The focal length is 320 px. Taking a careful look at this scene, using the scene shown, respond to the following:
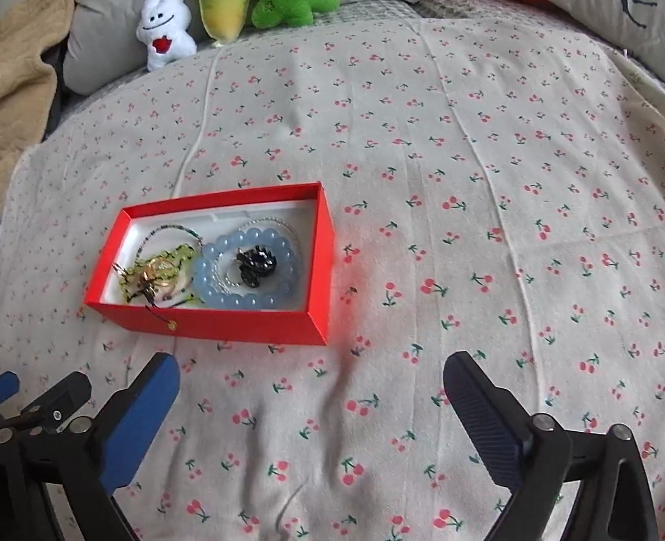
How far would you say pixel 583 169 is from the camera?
0.750 feet

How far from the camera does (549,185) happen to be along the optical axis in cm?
23.0

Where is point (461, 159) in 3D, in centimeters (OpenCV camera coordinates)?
(11.5, -9.7, 25.9)

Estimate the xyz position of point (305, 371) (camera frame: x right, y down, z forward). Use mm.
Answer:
(-17, 65, 200)

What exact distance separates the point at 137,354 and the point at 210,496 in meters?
0.128

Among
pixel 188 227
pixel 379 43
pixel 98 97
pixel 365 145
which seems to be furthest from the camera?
pixel 98 97

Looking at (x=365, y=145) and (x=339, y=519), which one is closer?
(x=339, y=519)

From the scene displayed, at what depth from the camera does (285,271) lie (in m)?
0.194

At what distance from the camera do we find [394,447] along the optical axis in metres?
0.164

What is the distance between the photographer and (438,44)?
33.4 centimetres

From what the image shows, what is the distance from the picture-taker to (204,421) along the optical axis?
0.193 m

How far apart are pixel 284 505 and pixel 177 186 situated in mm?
306

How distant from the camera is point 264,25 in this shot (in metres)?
0.474

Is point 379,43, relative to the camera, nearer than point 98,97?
Yes

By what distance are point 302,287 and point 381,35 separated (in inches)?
14.61

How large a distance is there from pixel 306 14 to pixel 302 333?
0.576 meters

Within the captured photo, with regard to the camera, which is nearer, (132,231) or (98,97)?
(132,231)

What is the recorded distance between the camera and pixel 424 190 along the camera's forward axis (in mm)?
249

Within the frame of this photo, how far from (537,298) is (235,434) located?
0.221 metres

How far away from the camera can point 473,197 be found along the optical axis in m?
0.238

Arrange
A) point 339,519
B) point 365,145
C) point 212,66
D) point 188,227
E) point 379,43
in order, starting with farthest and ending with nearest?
point 212,66
point 379,43
point 365,145
point 188,227
point 339,519

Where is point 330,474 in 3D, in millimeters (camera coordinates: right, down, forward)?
(0, 120, 163)

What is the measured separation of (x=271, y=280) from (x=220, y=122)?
26.4 cm
